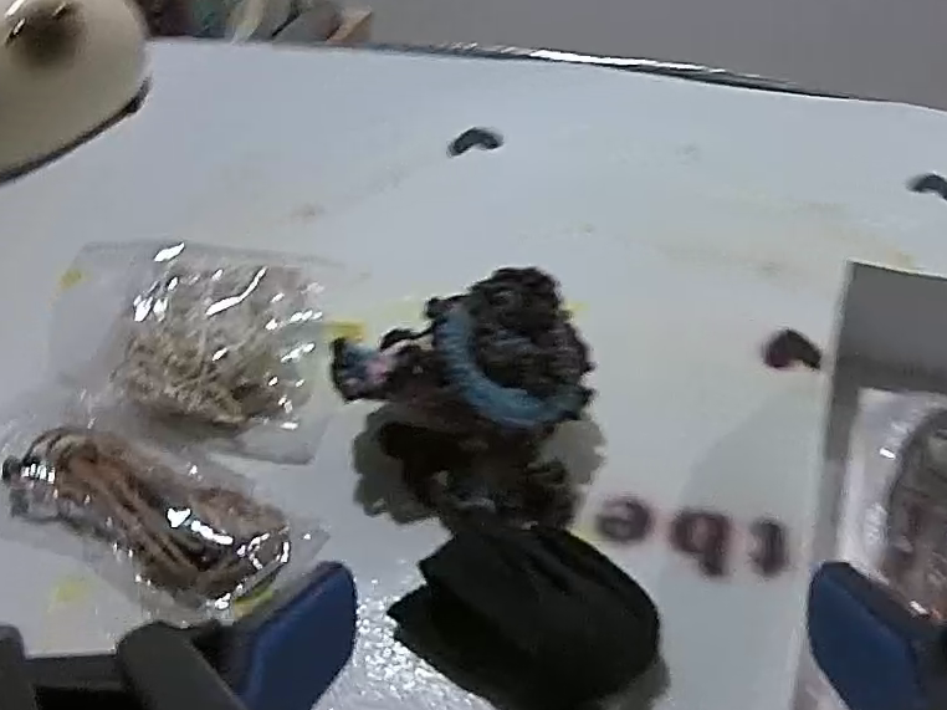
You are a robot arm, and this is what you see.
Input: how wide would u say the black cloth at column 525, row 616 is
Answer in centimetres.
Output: Somewhere near 6.8 cm.
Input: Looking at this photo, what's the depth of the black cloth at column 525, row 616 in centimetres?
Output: Somewhere near 25.5 cm.
